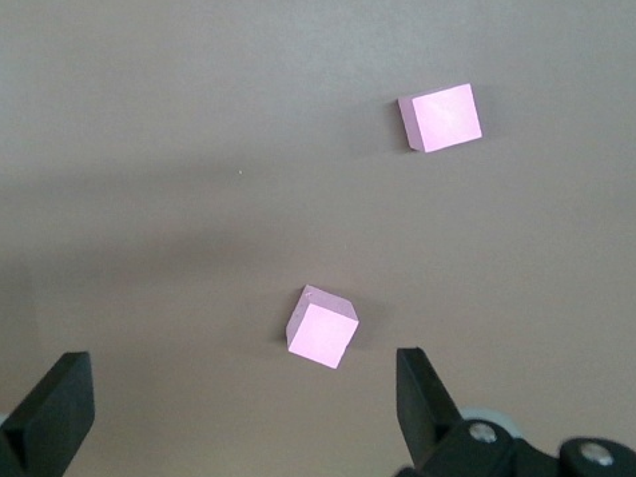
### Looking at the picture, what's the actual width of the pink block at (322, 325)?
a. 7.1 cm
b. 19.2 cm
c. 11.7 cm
a

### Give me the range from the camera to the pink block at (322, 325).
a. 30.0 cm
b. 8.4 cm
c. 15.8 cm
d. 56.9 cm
d

